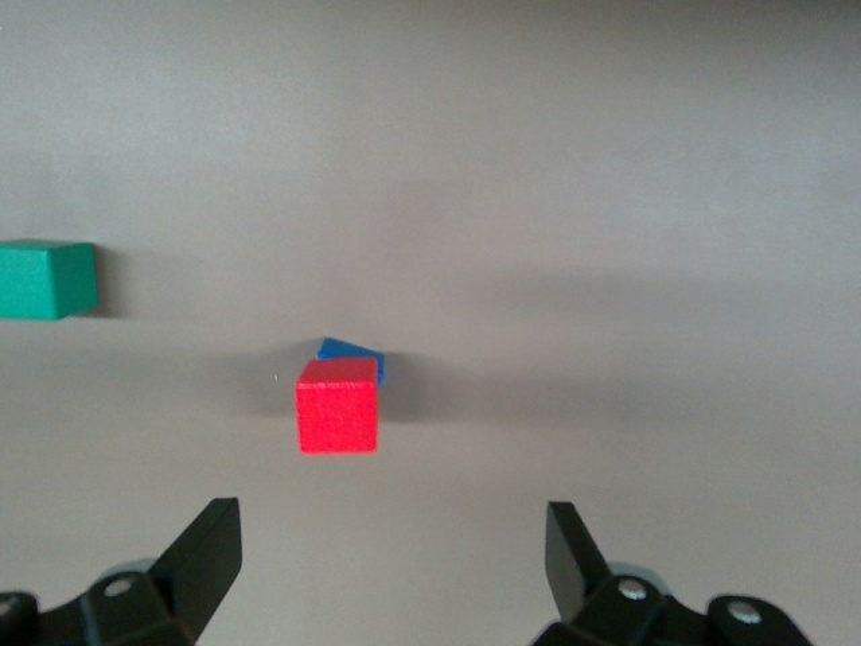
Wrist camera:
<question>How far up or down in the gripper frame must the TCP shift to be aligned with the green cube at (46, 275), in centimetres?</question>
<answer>Up 7.2cm.</answer>
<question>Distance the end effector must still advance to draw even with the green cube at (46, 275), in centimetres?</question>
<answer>Approximately 18.8cm.</answer>
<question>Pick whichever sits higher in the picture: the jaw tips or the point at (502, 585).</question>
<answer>The jaw tips.</answer>
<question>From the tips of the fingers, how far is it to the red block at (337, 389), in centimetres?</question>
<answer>Approximately 17.3cm.</answer>
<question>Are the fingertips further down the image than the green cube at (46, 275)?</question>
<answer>Yes.</answer>
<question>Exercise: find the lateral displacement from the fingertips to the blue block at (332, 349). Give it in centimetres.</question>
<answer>Left 6.4cm.</answer>
